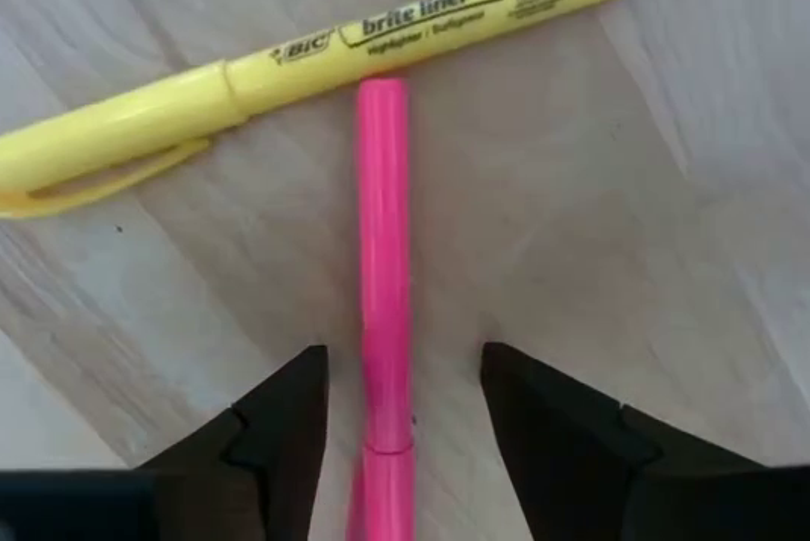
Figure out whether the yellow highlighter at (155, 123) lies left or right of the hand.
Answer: left
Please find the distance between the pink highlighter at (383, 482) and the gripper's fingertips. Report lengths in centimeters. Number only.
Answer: 2.6
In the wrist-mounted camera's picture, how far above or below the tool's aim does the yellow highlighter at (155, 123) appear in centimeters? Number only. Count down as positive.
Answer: -5.1
